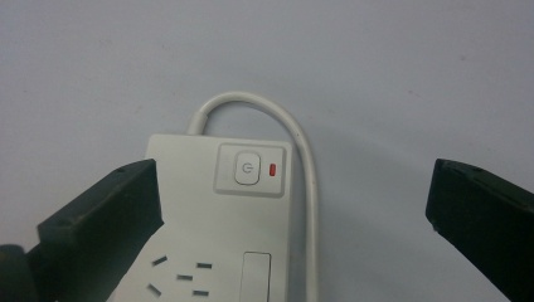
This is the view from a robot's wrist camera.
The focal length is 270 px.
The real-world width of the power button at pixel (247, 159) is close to 13 mm.
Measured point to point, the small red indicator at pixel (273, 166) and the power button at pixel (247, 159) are 15 mm apart.
